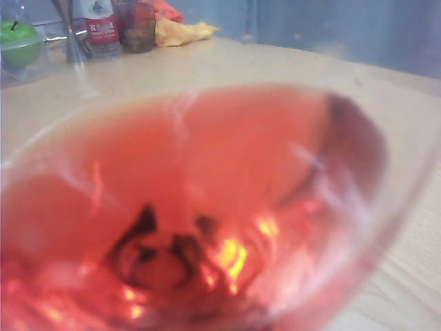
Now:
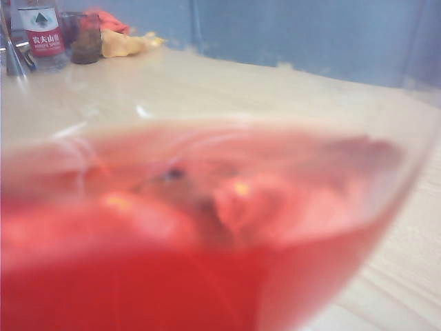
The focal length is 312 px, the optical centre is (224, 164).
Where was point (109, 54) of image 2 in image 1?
[163, 43]
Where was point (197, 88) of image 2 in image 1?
[246, 77]
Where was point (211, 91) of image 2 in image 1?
[260, 80]
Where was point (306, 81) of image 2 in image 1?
[367, 70]
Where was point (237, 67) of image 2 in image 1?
[290, 55]
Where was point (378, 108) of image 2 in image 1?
out of view
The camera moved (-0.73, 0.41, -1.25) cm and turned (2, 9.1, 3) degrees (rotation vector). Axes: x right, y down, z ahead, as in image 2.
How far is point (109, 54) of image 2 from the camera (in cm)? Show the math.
In image 1: (163, 43)
Lens distortion: small
Without the rotation = (163, 43) rotated by (-2, -9.1, -3) degrees = (104, 55)
Parallax in x = 104 − 109 = -5 px, too small to triangulate
Depth ≈ 81.6 cm
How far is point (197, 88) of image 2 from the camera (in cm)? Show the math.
In image 1: (246, 77)
Lens distortion: small
Without the rotation = (246, 77) rotated by (-2, -9.1, -3) degrees = (192, 89)
Parallax in x = 192 − 197 = -5 px, too small to triangulate
Depth ≈ 55.8 cm
